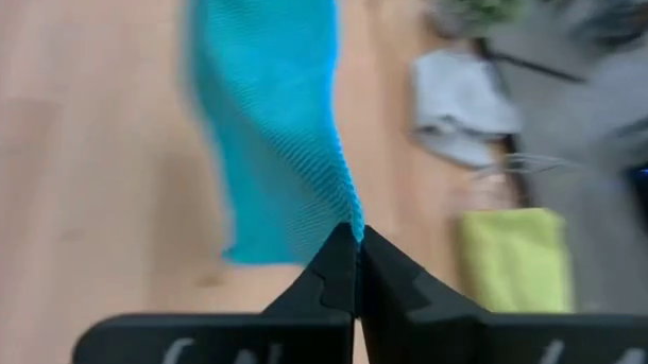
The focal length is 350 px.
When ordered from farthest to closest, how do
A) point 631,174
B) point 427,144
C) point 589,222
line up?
point 631,174 → point 589,222 → point 427,144

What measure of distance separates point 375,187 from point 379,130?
8.7cm

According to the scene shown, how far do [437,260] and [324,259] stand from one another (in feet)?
1.31

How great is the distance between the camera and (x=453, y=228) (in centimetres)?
46.7

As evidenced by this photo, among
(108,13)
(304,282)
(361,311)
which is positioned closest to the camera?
(304,282)

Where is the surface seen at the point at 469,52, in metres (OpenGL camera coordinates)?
(0.263, 0.235, -0.619)

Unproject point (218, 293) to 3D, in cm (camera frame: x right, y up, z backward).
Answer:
(-10.0, -10.6, -32.8)

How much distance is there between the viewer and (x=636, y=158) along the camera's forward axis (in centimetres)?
239.8

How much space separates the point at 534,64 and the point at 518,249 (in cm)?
242.9

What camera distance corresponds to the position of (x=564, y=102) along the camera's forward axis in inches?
90.57

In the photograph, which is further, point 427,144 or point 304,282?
point 427,144

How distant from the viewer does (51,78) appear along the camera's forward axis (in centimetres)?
33.5

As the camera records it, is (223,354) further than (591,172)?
No

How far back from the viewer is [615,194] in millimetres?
2137

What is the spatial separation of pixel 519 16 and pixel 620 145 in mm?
2531

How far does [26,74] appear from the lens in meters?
0.33

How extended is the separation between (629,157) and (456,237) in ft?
8.98

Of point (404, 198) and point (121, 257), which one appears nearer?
point (121, 257)

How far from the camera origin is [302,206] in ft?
0.42

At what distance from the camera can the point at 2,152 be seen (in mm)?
301

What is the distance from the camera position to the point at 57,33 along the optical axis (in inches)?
13.88

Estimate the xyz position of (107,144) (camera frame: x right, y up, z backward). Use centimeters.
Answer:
(-21.0, 3.6, -33.5)

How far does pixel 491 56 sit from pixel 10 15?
2.310ft
